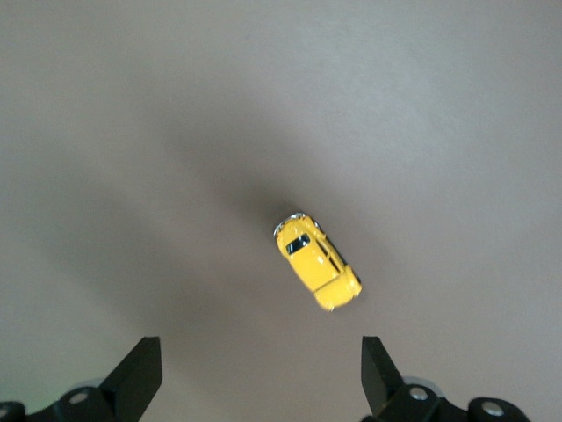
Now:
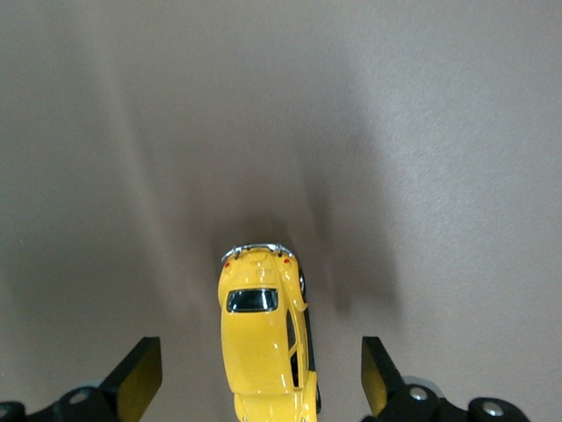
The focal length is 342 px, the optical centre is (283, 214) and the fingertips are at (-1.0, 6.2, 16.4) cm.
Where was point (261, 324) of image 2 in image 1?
[307, 252]
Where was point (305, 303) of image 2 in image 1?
[324, 234]
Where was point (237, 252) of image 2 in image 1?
[279, 228]
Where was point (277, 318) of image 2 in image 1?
[313, 246]
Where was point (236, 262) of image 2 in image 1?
[281, 232]
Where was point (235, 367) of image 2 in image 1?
[306, 279]
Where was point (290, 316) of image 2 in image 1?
[319, 242]
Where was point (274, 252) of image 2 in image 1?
[295, 218]
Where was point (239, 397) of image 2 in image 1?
[316, 292]
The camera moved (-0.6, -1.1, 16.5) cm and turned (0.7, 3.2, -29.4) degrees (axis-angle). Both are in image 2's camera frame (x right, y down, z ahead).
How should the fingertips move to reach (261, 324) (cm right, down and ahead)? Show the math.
In image 1: (307, 252)
Lens distortion: small
Without the rotation = (307, 252) rotated by (-0.7, -3.2, 29.4) degrees = (266, 258)
Disparity in y = 258 − 324 = -66 px
Pixels from centre = 258 − 214 = 44 px
Depth = (focal length × move down − pixels from centre × move ahead) / disparity = (342 × (-1.1) − 44 × 16.5) / (-66) = (-376.2 − 726) / (-66) = -1102.2 / (-66) = 16.7 cm
Right of the camera = (x − centre x) × depth / focal length = (261 − 283) × 16.7 / 342 = -1.1 cm
Down from the camera = (y − centre y) × depth / focal length = (324 − 214) × 16.7 / 342 = 5.4 cm
From the fingertips = (right, down, depth) − fingertips = (-1.1, 5.4, 16.7) − (-1.0, 6.2, 16.4) = (-0.1, -0.8, 0.3) cm
Between the fingers? yes
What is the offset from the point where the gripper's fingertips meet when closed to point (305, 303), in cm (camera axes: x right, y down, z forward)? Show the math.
In image 1: (324, 234)
Lens distortion: small
Without the rotation = (324, 234) rotated by (-0.7, -3.2, 29.4) degrees = (290, 251)
Disparity in y = 251 − 303 = -52 px
Pixels from centre = 251 − 214 = 37 px
Depth = (focal length × move down − pixels from centre × move ahead) / disparity = (342 × (-1.1) − 37 × 16.5) / (-52) = (-376.2 − 610.5) / (-52) = -986.7 / (-52) = 19.0 cm
Right of the camera = (x − centre x) × depth / focal length = (305 − 283) × 19.0 / 342 = 1.2 cm
Down from the camera = (y − centre y) × depth / focal length = (303 − 214) × 19.0 / 342 = 4.9 cm
From the fingertips = (right, down, depth) − fingertips = (1.2, 4.9, 19.0) − (-1.0, 6.2, 16.4) = (2.2, -1.3, 2.6) cm
Between the fingers? no
